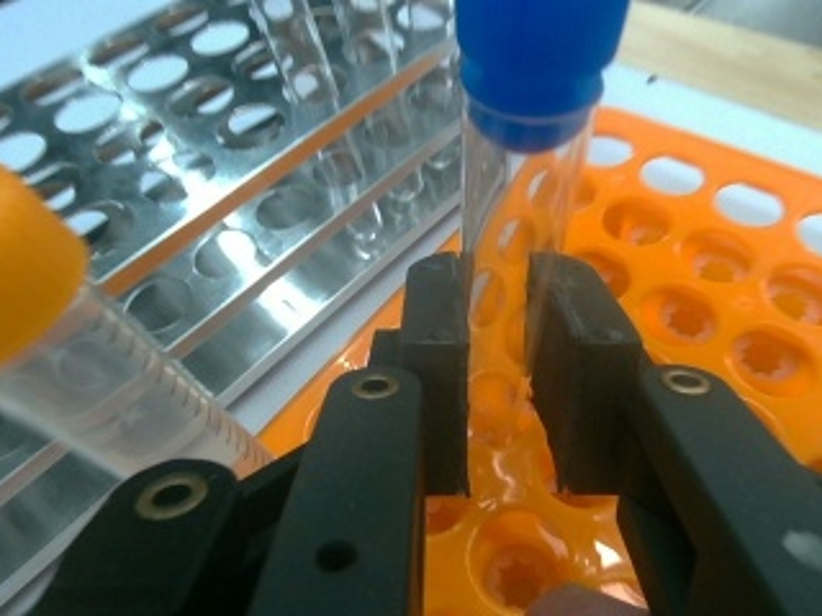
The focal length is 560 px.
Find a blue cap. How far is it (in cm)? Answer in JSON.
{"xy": [538, 44], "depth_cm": 5.1}
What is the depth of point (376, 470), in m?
0.058
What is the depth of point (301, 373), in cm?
18.8
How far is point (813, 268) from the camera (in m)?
0.139
